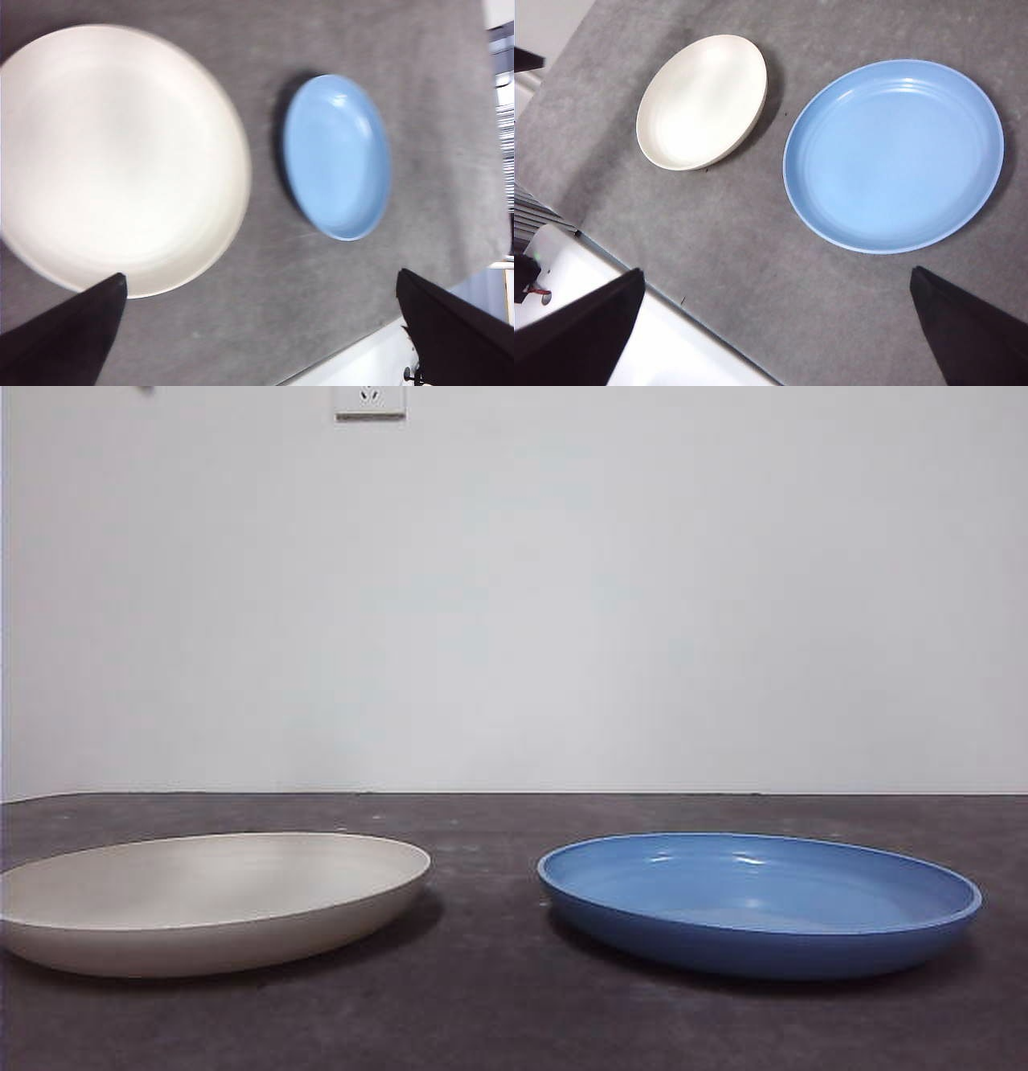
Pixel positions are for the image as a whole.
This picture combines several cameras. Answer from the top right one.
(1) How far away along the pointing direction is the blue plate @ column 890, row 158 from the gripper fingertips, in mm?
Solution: 240mm
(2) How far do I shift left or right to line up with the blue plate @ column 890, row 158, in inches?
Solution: right by 4.4in
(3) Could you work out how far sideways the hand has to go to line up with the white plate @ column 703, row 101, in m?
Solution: left by 0.101m
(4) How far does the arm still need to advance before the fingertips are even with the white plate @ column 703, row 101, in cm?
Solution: 40.6cm
